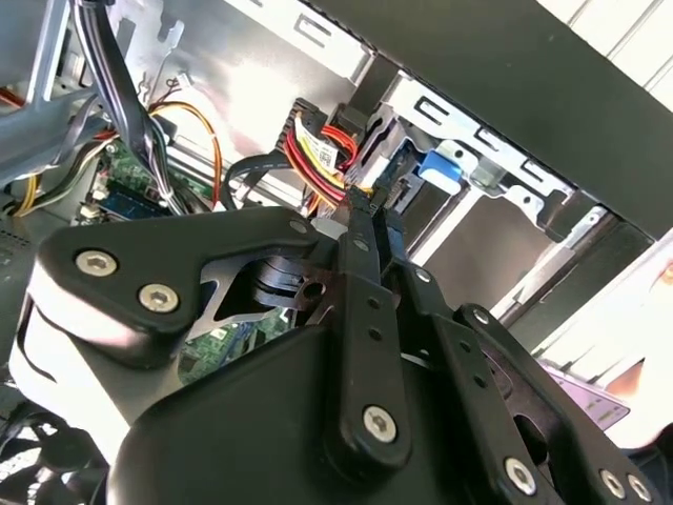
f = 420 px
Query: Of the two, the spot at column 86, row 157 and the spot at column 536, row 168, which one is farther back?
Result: The spot at column 86, row 157
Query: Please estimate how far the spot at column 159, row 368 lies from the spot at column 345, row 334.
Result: 0.034 metres
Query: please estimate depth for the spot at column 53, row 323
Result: 0.070 metres
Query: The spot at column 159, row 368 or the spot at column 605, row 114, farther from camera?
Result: The spot at column 605, row 114
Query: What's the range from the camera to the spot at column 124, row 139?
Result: 0.209 metres
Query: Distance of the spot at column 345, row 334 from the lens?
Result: 0.080 metres
